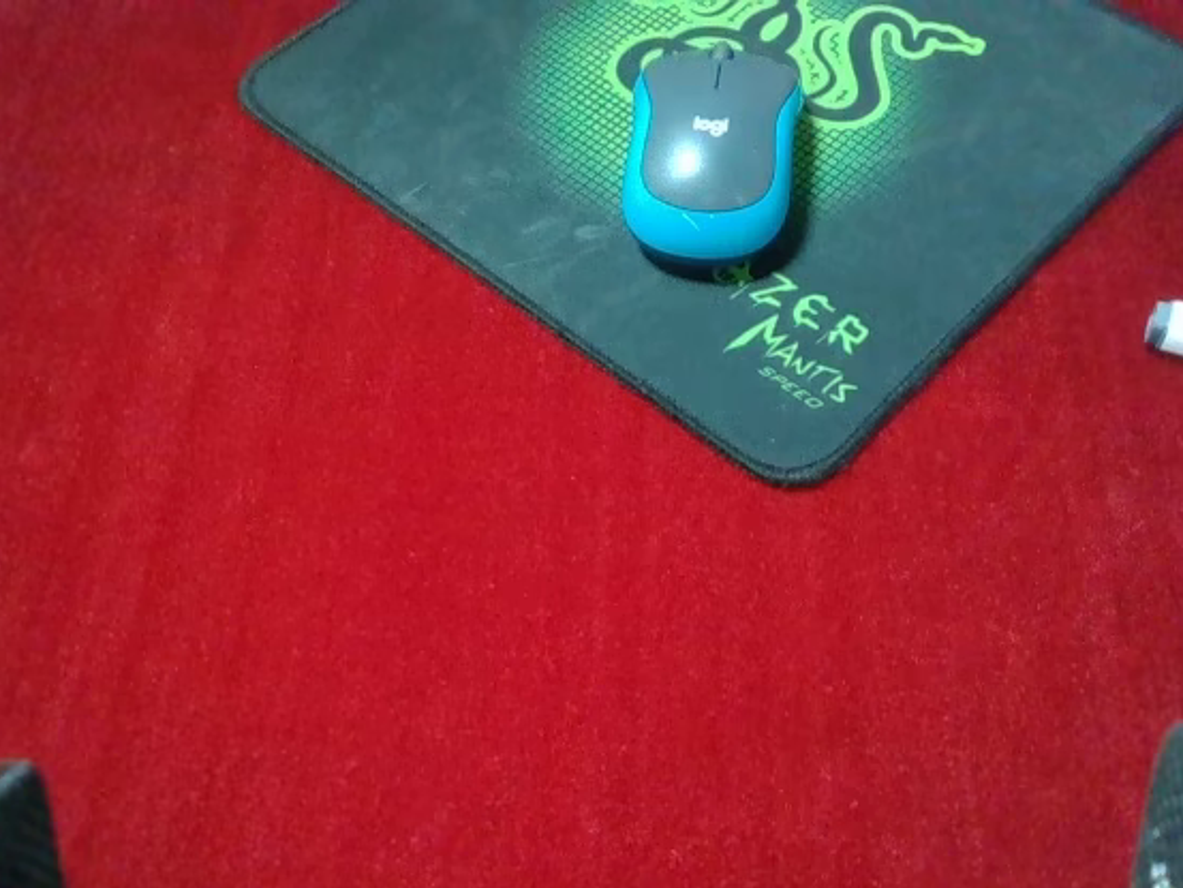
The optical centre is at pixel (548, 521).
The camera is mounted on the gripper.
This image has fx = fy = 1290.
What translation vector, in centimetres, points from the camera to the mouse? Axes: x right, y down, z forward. (5.4, -13.3, 42.3)
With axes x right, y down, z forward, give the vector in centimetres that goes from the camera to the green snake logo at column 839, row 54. (10.8, -17.3, 48.6)
